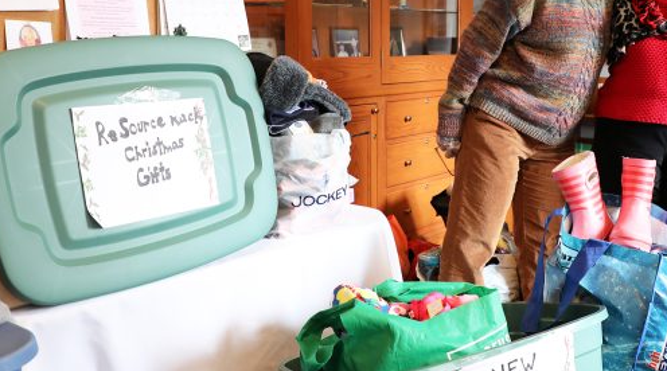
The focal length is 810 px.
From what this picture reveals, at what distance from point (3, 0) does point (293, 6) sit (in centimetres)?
139

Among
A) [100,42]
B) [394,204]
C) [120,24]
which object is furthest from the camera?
[394,204]

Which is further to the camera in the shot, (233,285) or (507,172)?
(507,172)

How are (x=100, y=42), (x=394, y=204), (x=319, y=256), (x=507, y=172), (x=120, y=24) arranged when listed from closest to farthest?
1. (x=100, y=42)
2. (x=319, y=256)
3. (x=120, y=24)
4. (x=507, y=172)
5. (x=394, y=204)

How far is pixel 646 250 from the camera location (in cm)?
131

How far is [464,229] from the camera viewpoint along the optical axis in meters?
2.12

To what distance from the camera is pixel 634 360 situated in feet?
4.23

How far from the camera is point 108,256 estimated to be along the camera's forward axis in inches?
36.8

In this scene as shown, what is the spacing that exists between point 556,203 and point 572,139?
0.17 meters

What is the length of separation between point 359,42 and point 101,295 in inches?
89.1

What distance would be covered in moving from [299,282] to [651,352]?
59 cm

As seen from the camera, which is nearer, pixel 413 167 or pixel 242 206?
pixel 242 206

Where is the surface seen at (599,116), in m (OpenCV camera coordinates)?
(0.65, -0.17, 1.94)

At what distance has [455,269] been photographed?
7.06ft

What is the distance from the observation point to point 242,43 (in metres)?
1.67

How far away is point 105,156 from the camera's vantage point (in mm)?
945

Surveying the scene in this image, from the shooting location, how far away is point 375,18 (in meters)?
3.11

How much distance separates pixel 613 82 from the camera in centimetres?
189

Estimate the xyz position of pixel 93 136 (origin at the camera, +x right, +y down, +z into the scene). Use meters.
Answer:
(-0.27, -0.06, 0.94)

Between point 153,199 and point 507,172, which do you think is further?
point 507,172

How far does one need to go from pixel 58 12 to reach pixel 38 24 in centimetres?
4

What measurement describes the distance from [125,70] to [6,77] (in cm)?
14

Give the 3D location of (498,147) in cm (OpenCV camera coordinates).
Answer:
(41, -9, 199)
